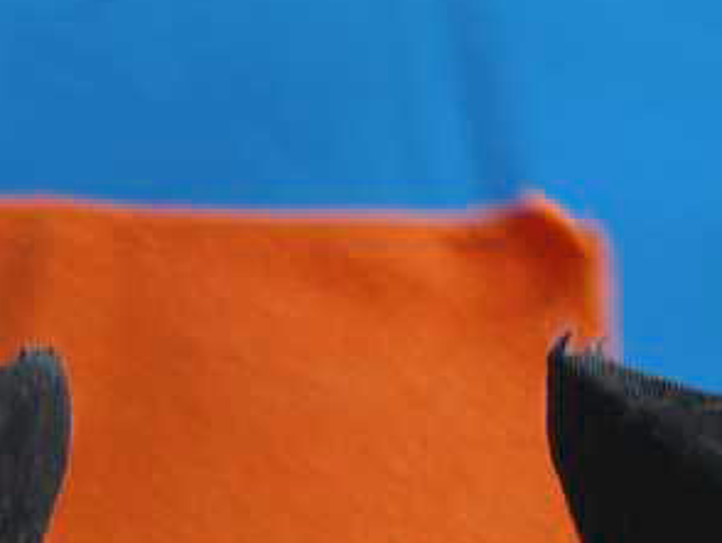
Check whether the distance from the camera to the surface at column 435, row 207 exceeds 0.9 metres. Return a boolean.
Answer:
False
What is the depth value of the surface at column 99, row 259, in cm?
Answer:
42.3
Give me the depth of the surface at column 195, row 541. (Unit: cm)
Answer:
37.4
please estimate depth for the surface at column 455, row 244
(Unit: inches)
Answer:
17.4
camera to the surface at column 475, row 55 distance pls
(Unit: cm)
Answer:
49.3
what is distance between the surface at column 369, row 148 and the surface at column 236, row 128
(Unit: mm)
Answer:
40
